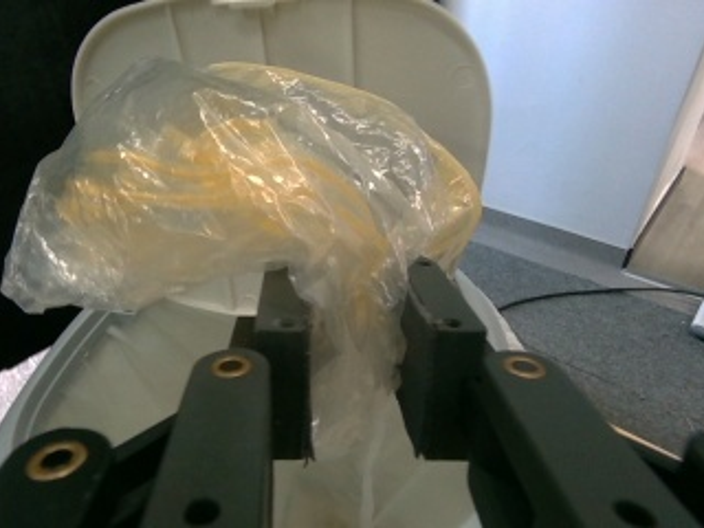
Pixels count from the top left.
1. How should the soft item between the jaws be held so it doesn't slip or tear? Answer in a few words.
Firmly, by its gathered part
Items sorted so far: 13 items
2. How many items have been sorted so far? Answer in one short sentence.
13 items have been sorted so far.
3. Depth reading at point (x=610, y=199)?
1.581 meters
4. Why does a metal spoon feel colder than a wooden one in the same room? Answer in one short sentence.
Metal conducts heat away from your hand faster than wood does.
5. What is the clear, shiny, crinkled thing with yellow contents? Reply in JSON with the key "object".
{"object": "plastic bag"}
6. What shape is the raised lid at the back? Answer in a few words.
Rectangular with rounded corners
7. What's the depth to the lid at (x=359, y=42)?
0.173 meters
